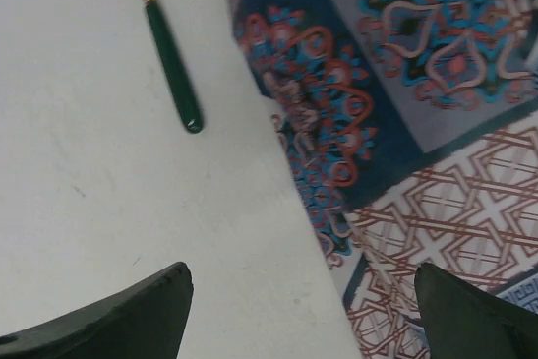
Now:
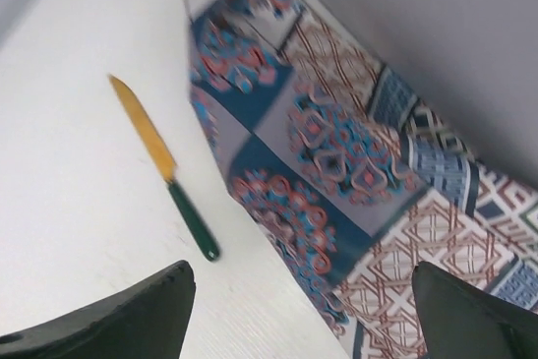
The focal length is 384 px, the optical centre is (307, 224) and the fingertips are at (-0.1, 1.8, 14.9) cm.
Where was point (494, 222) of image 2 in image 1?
out of view
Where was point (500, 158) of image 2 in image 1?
out of view
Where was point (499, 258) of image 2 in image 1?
out of view
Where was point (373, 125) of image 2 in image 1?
out of view
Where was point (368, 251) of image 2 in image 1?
[412, 173]
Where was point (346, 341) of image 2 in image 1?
[340, 276]
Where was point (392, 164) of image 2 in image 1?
[504, 52]
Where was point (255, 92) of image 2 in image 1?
out of view
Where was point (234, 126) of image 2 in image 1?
out of view
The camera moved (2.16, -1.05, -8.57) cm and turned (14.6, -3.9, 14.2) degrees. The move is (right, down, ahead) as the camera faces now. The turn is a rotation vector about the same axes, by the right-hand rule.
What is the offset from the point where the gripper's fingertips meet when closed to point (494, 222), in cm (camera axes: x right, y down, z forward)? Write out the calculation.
Match in image 1: out of view, so can't triangulate
Depth by eye ≈ 26.4 cm
Right of the camera = (x − centre x) × depth / focal length = (494 − 307) × 26.4 / 384 = 12.9 cm
Down from the camera = (y − centre y) × depth / focal length = (222 − 224) × 26.4 / 384 = -0.1 cm
Offset = (right, down, depth) − fingertips = (12.9, -0.1, 26.4) − (-0.1, 1.8, 14.9) = (13.0, -1.9, 11.5) cm
Between the fingers? no
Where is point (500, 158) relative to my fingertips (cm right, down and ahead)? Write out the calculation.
Match in image 1: out of view, so can't triangulate
Depth by eye ≈ 28.2 cm
Right of the camera = (x − centre x) × depth / focal length = (500 − 307) × 28.2 / 384 = 14.2 cm
Down from the camera = (y − centre y) × depth / focal length = (158 − 224) × 28.2 / 384 = -4.8 cm
Offset = (right, down, depth) − fingertips = (14.2, -4.8, 28.2) − (-0.1, 1.8, 14.9) = (14.3, -6.6, 13.3) cm
Between the fingers? no
